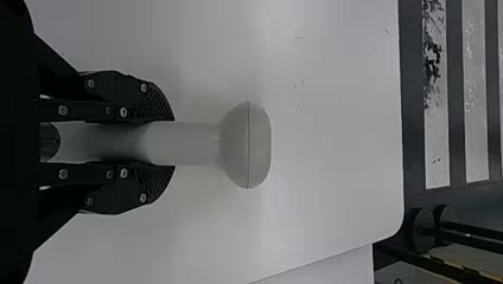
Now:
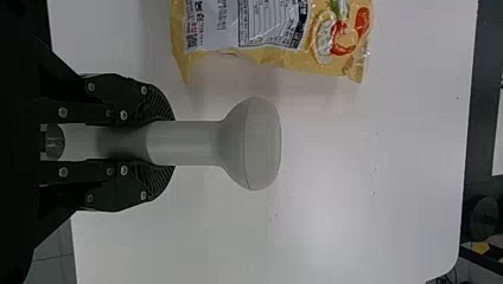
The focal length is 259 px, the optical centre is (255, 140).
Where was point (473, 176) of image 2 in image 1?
[411, 189]
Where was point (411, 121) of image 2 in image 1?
[339, 39]
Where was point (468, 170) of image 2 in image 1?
[406, 183]
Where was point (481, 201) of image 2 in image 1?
[419, 213]
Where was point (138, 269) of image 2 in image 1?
out of view
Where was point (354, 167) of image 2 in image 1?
[273, 72]
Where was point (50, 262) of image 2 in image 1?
out of view
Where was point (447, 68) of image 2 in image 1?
out of view
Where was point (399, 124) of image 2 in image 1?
[326, 38]
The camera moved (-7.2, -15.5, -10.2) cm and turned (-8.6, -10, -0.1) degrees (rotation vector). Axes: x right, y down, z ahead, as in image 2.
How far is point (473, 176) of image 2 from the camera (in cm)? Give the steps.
Match in image 1: (411, 189)
Lens distortion: small
With the camera's turn undone = (411, 189) rotated by (8.6, 10, 0.1) degrees = (477, 154)
Shift in y = 154 - 176 = -22 px
Pixels from centre = 154 - 140 = 14 px
Depth = (focal length · move down - pixels from centre · move ahead) / shift = (259 · (-15.5) - 14 · (-10.2)) / (-22) = (-4014.5 - (-142.8)) / (-22) = -3871.7 / (-22) = 176.0 cm
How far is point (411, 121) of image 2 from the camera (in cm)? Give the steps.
Match in image 1: (339, 39)
Lens distortion: small
With the camera's turn undone = (339, 39) rotated by (8.6, 10, 0.1) degrees = (402, -20)
Shift in y = -20 - 121 = -141 px
Pixels from centre = -20 - 140 = -160 px
Depth = (focal length · move down - pixels from centre · move ahead) / shift = (259 · (-15.5) - (-160) · (-10.2)) / (-141) = (-4014.5 - 1632) / (-141) = -5646.5 / (-141) = 40.0 cm
